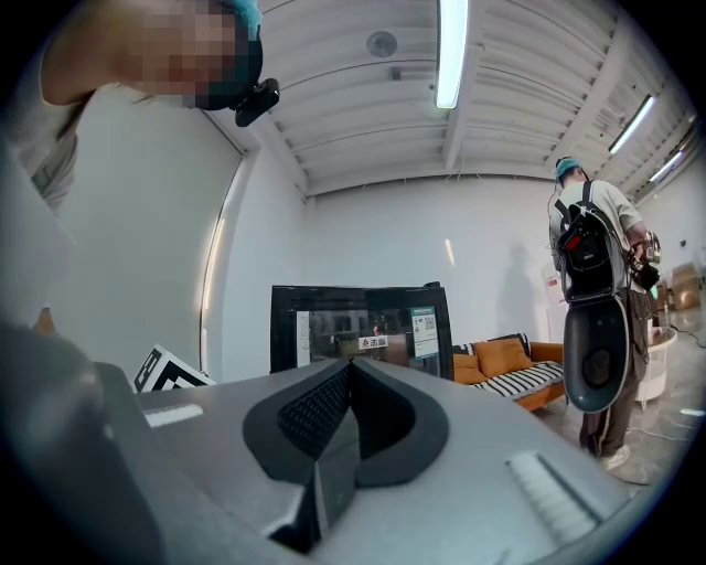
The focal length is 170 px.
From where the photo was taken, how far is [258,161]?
1265 millimetres

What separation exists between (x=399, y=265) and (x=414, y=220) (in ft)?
1.973

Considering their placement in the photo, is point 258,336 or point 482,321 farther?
point 482,321

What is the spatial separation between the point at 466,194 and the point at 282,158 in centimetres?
230.6

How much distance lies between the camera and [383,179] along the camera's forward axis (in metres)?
1.975

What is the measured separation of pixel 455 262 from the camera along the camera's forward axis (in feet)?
5.393

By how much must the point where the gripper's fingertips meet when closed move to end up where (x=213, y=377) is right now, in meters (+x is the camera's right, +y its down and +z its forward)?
(-0.872, 0.595, 0.693)

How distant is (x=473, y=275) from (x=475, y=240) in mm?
432

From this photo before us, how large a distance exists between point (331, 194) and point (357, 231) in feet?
2.477

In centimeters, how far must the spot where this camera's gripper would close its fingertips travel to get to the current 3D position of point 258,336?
132.8

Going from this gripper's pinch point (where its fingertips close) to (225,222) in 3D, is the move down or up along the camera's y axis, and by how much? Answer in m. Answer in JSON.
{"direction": "up", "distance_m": 0.485}

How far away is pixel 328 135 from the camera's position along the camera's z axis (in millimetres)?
1528

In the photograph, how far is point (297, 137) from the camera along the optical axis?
151.4cm

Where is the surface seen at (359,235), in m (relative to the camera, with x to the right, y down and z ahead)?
(0.113, -0.512, 1.983)

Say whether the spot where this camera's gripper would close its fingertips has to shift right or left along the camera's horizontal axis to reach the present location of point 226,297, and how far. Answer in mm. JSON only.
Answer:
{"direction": "left", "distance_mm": 786}

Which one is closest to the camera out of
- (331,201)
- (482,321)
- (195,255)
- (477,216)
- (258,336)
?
(195,255)

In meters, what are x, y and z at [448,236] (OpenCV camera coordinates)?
(1.131, -0.471, 1.722)

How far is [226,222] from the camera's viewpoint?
3.567ft

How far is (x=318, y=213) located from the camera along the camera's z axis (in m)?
2.208

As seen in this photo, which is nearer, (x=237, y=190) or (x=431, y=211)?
(x=237, y=190)

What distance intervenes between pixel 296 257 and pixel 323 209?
0.827m

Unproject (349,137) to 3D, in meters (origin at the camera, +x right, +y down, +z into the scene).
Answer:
(-0.007, -1.593, 1.564)

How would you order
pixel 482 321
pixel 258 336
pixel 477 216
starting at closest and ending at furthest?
pixel 258 336 < pixel 482 321 < pixel 477 216

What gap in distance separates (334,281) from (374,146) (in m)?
1.713

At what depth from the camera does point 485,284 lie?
4.941ft

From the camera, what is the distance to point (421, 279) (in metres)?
1.692

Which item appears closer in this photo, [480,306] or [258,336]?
[258,336]
